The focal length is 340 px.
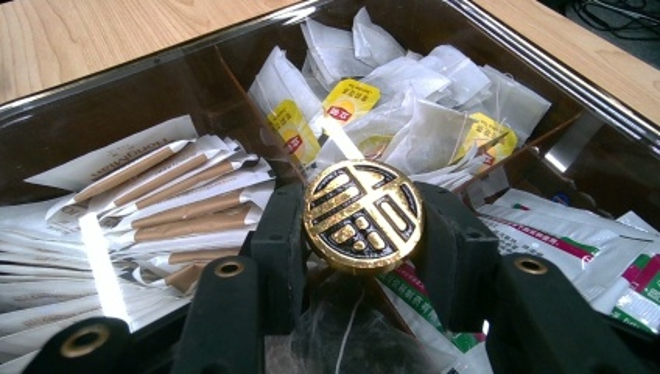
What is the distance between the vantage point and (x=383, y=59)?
18.5 cm

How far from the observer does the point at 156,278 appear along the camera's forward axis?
0.361ft

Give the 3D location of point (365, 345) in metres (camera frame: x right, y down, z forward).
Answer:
(0.010, 0.045, 0.097)

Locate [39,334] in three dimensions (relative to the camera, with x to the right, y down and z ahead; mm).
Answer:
(-87, 44, 101)

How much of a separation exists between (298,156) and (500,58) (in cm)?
11.5

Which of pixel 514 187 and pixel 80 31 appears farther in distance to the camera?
pixel 80 31

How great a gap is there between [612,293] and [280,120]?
0.472ft

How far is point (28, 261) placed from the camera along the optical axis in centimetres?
11.6

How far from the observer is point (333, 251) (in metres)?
0.081

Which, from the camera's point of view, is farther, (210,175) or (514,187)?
(514,187)

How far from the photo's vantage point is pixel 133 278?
11.0cm

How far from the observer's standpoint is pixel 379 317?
0.339 feet

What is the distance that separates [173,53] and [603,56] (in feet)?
0.965

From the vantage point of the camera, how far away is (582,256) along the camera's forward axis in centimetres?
11.9

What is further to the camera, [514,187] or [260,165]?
[514,187]

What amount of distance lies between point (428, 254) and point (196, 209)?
94mm

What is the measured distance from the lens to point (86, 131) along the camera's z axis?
15.4 centimetres

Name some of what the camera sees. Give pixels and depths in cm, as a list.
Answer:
- round gold-and-black medallion (361, 215): 8.6 cm
